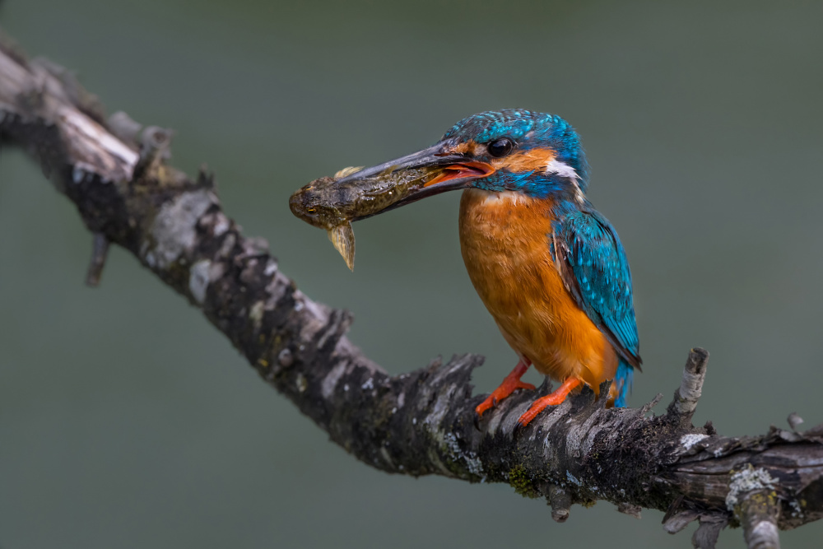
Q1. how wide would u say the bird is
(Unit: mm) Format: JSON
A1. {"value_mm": 55}

